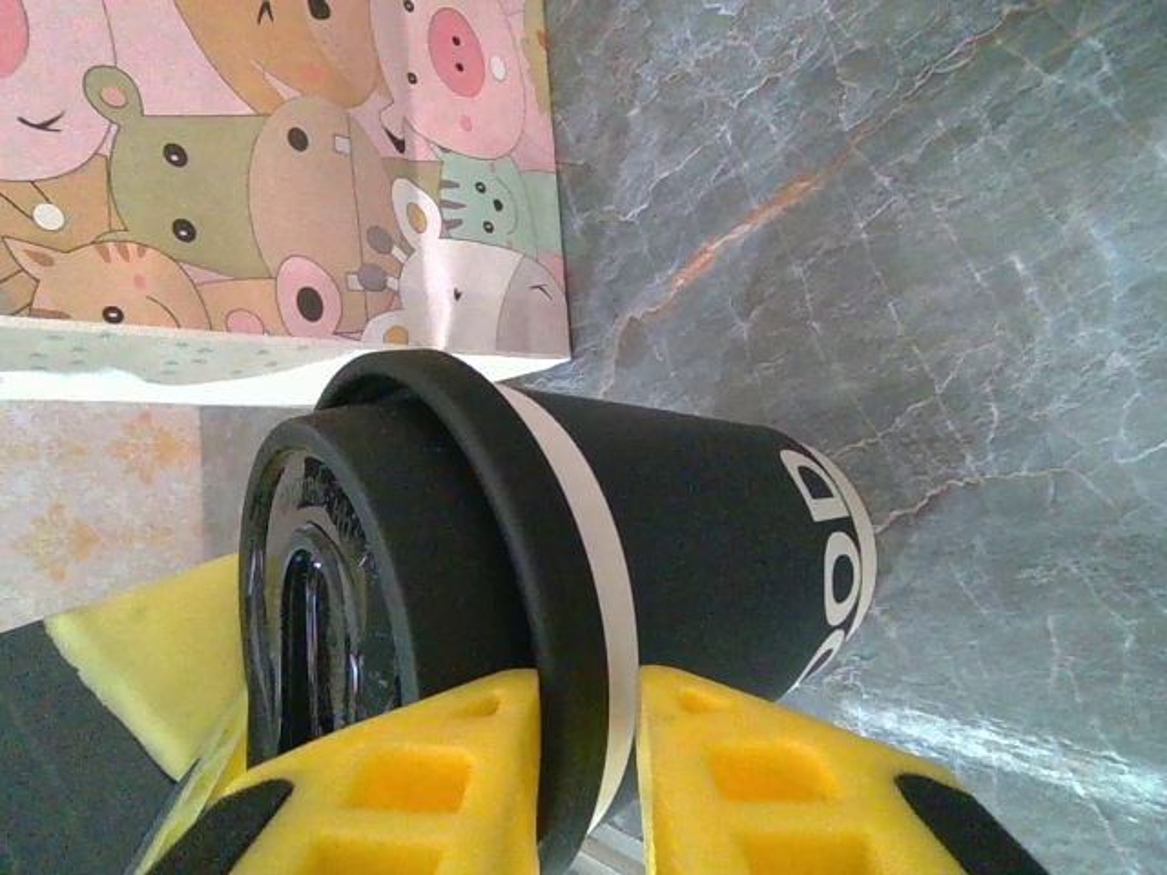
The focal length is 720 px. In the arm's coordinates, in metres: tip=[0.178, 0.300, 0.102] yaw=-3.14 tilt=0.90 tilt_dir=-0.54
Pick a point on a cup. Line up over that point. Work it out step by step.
Cup: pixel (710, 520)
Where the gripper would land: (750, 639)
Offset right in the picture ≈ -0.004 m
Offset up in the picture ≈ 0.020 m
Picture right, in the arm's axes = (cos(yaw), sin(yaw)) = (cos(-3.14), sin(-3.14)) = (-1.000, -0.002)
Picture up, in the arm's axes = (-sin(yaw), cos(yaw)) = (0.002, -1.000)
Move = offset right × picture right + offset up × picture up = -0.004 × (-1.000, -0.002) + 0.020 × (0.002, -1.000) = (0.004, -0.020) m
Goal = tip + move = (0.178, 0.300) + (0.004, -0.020) = (0.182, 0.280) m
Length of the move = √(0.004² + (-0.020)²) = 0.02040 m
Lined up already (within 0.02 m)? 0.02040 ≥ 0.02, so no
